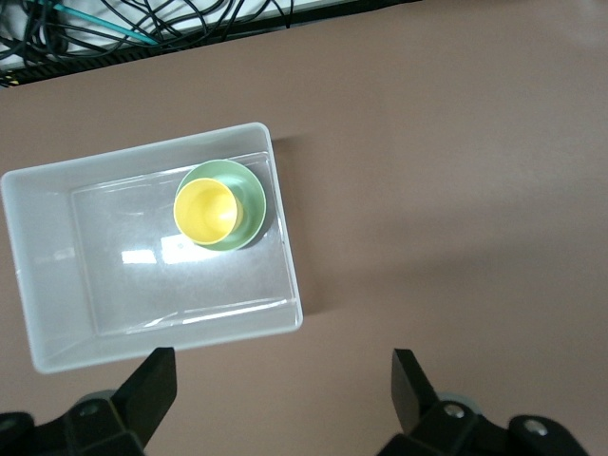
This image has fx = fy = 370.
**Would you say the yellow cup is narrower than 3 centimetres?**
no

**Should the yellow cup go left or right if it is to be horizontally centred in this photo?**
right

**how far and which way, in camera directions (left/right, up/down, forward/back), is the yellow cup @ (207,211) from the green bowl @ (231,173)?**
2.3 centimetres left; 5.0 centimetres down; 2.7 centimetres back

